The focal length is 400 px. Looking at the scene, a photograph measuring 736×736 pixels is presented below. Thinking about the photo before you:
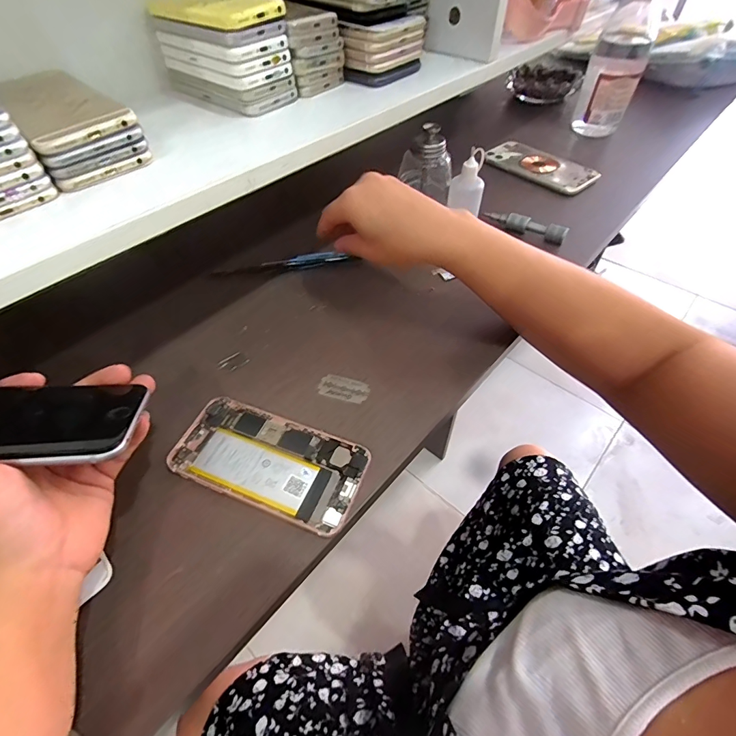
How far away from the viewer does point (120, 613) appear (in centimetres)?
23.3

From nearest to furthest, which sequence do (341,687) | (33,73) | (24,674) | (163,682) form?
(24,674)
(163,682)
(33,73)
(341,687)

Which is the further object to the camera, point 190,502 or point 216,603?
point 190,502

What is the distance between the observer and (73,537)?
20.4 centimetres

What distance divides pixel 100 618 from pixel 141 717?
0.058 metres

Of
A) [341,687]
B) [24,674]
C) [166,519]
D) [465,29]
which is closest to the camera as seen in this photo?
[24,674]

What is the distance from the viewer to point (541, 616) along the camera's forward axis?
0.821 ft

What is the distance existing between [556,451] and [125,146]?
1.292m

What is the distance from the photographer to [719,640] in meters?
0.189

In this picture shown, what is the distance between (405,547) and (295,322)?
0.869 m

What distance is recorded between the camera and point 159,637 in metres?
0.228

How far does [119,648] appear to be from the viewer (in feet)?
0.731

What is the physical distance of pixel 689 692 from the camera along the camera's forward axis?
0.185m

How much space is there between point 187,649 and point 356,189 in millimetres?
327

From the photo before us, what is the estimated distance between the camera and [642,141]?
0.890 meters

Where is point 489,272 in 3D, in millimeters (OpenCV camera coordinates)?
(95, -74, 309)

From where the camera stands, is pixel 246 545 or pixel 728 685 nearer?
pixel 728 685

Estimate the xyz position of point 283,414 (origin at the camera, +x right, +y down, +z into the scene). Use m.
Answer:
(-0.066, 0.036, 0.310)

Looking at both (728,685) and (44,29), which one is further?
(44,29)

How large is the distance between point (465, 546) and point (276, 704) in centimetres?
33.0

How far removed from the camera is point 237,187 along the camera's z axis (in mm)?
286

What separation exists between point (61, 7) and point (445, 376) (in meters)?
0.427

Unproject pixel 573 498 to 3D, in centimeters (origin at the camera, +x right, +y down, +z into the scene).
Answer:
(30.6, 19.4, 59.2)
